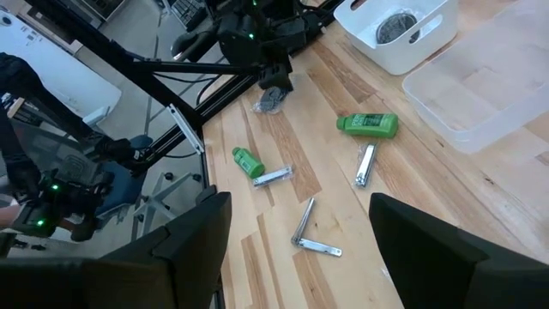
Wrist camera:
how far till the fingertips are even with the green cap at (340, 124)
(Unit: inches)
14.9
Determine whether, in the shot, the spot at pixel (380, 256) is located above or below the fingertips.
below
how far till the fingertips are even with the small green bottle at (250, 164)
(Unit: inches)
16.4
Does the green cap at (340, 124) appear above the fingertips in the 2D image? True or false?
true
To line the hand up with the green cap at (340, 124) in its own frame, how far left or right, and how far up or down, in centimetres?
10.4 to the right / 6.2 down
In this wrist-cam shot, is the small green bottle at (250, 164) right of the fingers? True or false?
false
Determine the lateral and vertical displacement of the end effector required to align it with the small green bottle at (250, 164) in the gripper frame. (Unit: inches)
2.3 to the left / 6.1 down
